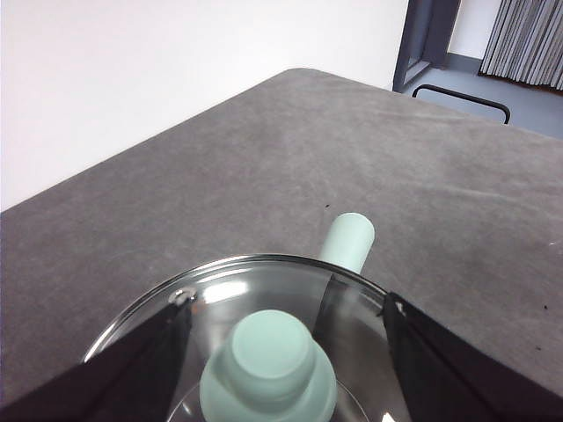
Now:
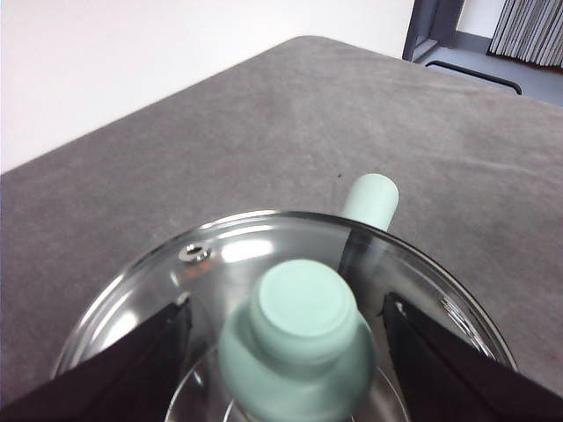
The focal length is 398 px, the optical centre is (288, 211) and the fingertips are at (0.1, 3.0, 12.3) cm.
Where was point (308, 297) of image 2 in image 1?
[273, 344]
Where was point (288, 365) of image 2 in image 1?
[256, 402]
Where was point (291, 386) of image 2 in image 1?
[261, 417]
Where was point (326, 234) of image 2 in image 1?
[304, 275]
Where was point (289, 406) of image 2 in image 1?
out of view
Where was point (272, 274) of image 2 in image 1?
[243, 324]
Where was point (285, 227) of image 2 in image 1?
[265, 269]
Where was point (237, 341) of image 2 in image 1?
[216, 380]
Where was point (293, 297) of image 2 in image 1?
[260, 345]
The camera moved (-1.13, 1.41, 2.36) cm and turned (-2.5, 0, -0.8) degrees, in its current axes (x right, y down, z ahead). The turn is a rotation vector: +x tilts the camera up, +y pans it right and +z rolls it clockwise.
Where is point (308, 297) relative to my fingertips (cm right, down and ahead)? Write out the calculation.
Same point in image 1: (273, 344)
Lens distortion: small
Without the rotation = (273, 344) rotated by (2.5, 0, 0.8) degrees = (271, 325)
Shift in x = 271 - 308 = -37 px
Pixels from centre = 271 - 288 = -17 px
Depth = (focal length · move right - pixels from centre · move ahead) / shift = (398 · (-1.13) - (-17) · 2.36) / (-37) = (-449.74 - (-40.12)) / (-37) = -409.62 / (-37) = 11.1 cm
Right of the camera = (x - centre x) · depth / focal length = (308 - 288) · 11.1 / 398 = 0.6 cm
Down from the camera = (y - centre y) · depth / focal length = (297 - 211) · 11.1 / 398 = 2.4 cm
From the fingertips = (right, down, depth) - fingertips = (0.6, 2.4, 11.1) - (0.1, 3.0, 12.3) = (0.5, -0.6, -1.2) cm
Between the fingers? yes
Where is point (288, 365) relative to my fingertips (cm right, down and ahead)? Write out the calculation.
Same point in image 1: (256, 402)
Lens distortion: small
Without the rotation = (256, 402) rotated by (2.5, 0, 0.8) degrees = (254, 381)
Shift in x = 254 - 288 = -34 px
Pixels from centre = 254 - 288 = -34 px
Depth = (focal length · move right - pixels from centre · move ahead) / shift = (398 · (-1.13) - (-34) · 2.36) / (-34) = (-449.74 - (-80.24)) / (-34) = -369.5 / (-34) = 10.9 cm
Right of the camera = (x - centre x) · depth / focal length = (288 - 288) · 10.9 / 398 = 0.0 cm
Down from the camera = (y - centre y) · depth / focal length = (365 - 211) · 10.9 / 398 = 4.2 cm
From the fingertips = (right, down, depth) - fingertips = (0.0, 4.2, 10.9) - (0.1, 3.0, 12.3) = (-0.1, 1.2, -1.4) cm
Between the fingers? yes
